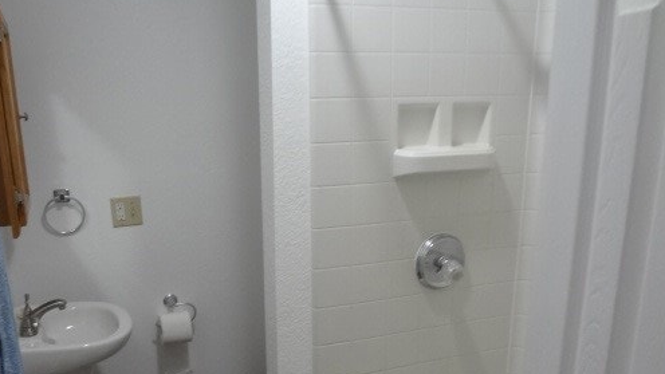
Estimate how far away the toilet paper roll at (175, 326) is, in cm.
218.6
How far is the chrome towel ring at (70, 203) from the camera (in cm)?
205.3
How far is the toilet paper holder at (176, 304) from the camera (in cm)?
227.3
